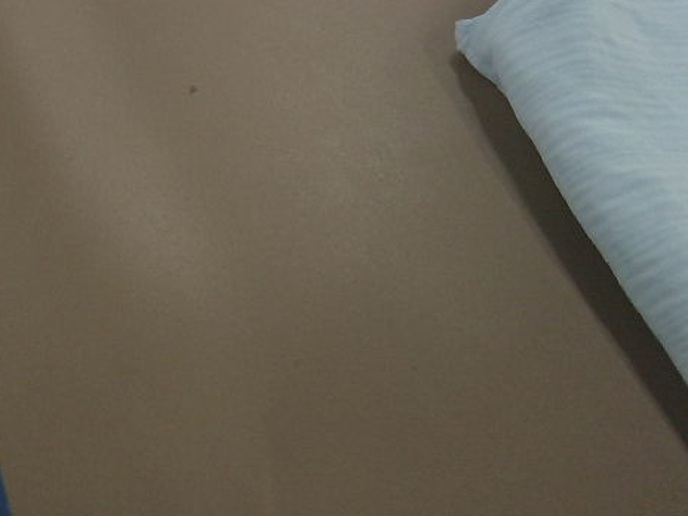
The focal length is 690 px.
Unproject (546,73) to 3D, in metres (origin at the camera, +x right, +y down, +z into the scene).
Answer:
(0.082, -0.075, 0.283)

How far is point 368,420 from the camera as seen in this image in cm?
23.0

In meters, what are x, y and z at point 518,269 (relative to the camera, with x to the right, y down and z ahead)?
(0.066, 0.004, 0.265)

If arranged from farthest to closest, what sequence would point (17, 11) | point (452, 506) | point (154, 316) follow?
1. point (17, 11)
2. point (154, 316)
3. point (452, 506)

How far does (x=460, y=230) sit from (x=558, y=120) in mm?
58

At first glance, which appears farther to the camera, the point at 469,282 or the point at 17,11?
the point at 17,11

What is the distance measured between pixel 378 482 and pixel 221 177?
0.433 ft

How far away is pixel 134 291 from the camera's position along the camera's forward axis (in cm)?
24.7

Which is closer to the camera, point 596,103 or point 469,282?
point 469,282

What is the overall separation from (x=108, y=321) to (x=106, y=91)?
11.1cm

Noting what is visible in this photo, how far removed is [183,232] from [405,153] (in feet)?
0.320

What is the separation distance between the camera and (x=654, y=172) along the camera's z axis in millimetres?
270

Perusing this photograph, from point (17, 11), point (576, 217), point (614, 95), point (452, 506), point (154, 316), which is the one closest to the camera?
point (452, 506)

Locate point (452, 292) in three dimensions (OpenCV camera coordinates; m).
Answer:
(0.040, 0.013, 0.257)

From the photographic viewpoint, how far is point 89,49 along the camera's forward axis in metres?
0.306

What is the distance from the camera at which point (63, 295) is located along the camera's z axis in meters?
0.244

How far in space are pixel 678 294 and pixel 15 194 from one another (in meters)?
0.246

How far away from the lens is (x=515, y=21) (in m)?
0.293

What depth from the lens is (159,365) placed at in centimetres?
23.4

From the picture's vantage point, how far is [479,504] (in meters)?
0.219

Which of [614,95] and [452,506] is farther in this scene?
[614,95]

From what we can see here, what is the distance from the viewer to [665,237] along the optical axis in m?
0.250

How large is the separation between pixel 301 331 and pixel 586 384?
0.100m
